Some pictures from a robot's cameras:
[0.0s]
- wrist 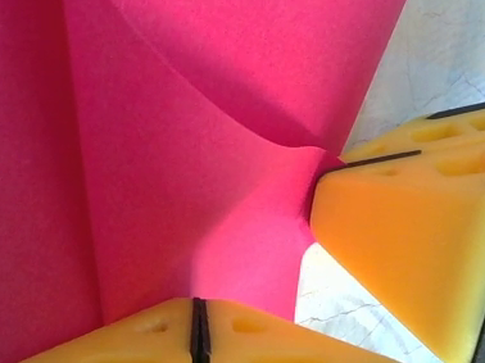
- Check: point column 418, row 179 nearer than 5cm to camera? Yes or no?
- No
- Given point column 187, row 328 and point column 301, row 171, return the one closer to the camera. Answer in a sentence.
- Point column 187, row 328 is closer.
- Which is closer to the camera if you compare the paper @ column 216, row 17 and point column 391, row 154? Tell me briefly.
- The paper @ column 216, row 17, I think.
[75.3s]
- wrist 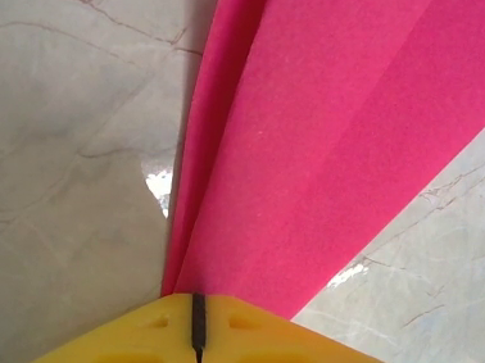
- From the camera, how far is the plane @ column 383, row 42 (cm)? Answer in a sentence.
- It's roughly 9.9cm from the lens.
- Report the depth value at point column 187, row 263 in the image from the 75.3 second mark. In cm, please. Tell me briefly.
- Close to 9.0cm.
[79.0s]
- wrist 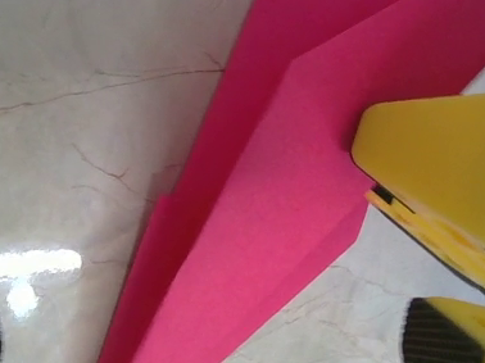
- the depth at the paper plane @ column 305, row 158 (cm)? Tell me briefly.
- About 12.8cm from the camera.
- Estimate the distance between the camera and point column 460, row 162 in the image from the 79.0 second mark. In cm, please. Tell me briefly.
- Looks like 10.4cm.
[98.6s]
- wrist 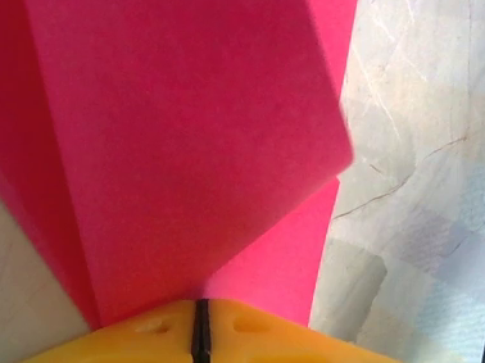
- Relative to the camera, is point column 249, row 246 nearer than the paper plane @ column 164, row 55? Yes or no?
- No
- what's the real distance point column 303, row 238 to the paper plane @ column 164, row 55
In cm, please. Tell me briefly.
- Roughly 5.8cm.
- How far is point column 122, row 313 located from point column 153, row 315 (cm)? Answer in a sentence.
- My estimate is 0.5cm.
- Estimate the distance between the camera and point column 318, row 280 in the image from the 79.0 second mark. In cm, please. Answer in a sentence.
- It's 20.8cm away.
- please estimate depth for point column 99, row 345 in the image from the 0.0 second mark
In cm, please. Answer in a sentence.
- It's about 7.3cm away.
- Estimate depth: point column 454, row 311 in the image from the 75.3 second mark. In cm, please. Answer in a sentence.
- Its depth is about 16.5cm.
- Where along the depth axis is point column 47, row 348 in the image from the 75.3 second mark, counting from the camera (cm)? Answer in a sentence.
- Point column 47, row 348 in the image from the 75.3 second mark sits about 8.1cm away.
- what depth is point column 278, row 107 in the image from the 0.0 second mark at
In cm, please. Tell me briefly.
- 9.3cm.
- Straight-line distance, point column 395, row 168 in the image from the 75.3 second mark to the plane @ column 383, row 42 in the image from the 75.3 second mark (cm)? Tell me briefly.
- approx 3.2cm
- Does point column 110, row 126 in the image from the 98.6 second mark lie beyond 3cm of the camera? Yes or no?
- Yes
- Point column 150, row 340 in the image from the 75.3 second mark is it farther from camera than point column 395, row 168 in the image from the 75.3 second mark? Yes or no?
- No
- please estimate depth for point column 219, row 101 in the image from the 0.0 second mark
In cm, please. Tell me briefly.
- Around 8.1cm.
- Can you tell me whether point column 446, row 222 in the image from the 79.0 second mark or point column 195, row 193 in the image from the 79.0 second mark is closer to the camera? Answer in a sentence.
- Pretty sure it's point column 446, row 222 in the image from the 79.0 second mark.
